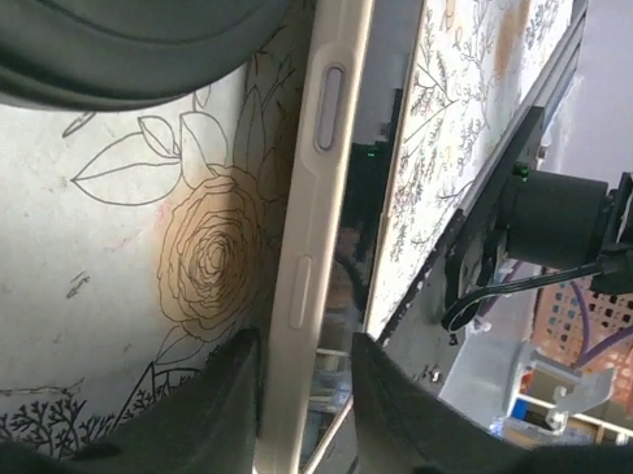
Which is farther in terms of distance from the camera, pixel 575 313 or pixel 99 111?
pixel 575 313

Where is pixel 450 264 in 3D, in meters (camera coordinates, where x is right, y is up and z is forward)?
(0.075, -0.016, 0.311)

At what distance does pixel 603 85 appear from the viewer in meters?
0.617

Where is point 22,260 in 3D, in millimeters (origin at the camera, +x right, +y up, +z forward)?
(-46, -4, 88)

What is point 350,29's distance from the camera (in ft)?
0.377

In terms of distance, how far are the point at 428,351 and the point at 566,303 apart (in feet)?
1.896

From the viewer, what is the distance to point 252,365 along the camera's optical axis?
0.393 ft

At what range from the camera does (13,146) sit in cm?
8.3

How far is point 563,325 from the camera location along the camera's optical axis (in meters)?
0.825

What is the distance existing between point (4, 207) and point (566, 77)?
590mm

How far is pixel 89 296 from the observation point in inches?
3.96

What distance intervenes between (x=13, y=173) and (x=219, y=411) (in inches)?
1.89

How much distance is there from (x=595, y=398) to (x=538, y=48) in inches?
18.43

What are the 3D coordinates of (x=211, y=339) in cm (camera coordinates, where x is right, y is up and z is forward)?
(-2.6, -2.5, 13.6)

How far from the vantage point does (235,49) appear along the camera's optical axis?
0.103 m

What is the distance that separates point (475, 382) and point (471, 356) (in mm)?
65

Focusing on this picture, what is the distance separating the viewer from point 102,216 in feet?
0.327

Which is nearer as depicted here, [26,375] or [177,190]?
[26,375]

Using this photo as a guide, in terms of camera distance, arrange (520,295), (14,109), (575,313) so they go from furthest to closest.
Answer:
(575,313), (520,295), (14,109)

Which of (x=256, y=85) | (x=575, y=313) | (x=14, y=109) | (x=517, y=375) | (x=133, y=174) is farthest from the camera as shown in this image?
(x=575, y=313)

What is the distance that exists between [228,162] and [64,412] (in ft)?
0.203

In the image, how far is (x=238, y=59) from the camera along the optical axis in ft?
0.345

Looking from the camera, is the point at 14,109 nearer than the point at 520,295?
Yes
